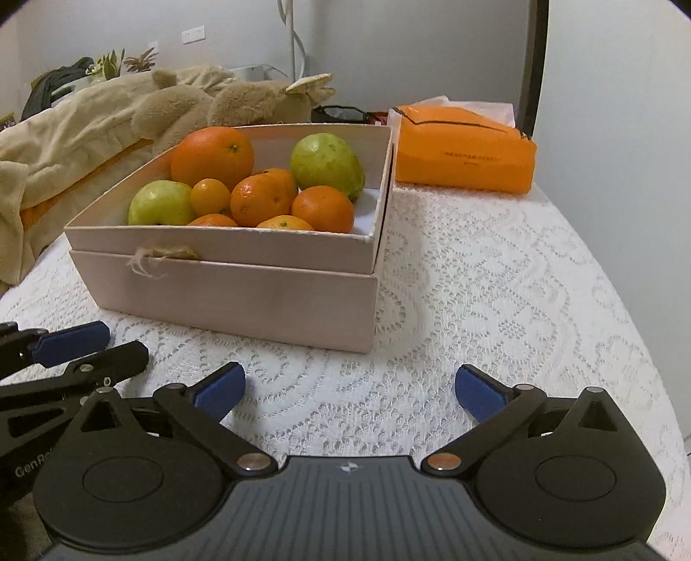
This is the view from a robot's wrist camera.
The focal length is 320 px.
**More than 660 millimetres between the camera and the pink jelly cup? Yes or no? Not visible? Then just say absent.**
absent

**Is there a large orange in this image? Yes or no?**
Yes.

**Give a pixel on the orange tissue pack, and its distance along the optical axis in mm. Not visible? Then just say absent.**
(465, 159), 287 millimetres

